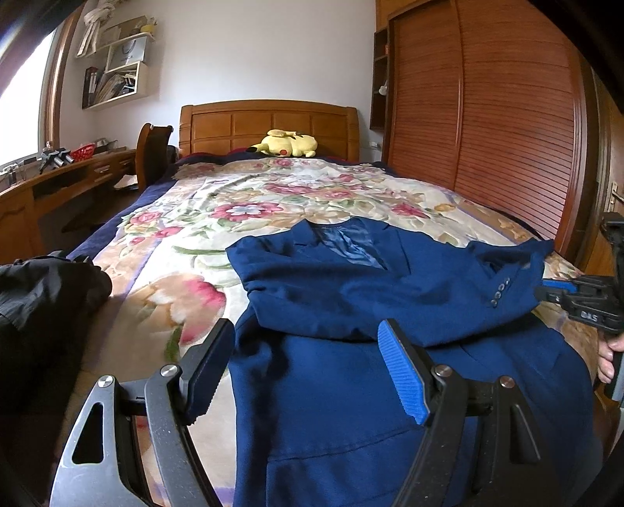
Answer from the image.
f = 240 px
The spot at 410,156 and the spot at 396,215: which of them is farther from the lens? the spot at 410,156
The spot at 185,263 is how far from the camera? 38.6 cm
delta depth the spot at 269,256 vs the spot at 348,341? 12.8 cm
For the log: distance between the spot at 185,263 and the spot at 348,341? 30.4 cm
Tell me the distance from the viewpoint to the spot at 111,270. 34.6 cm
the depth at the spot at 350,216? 63.7 cm
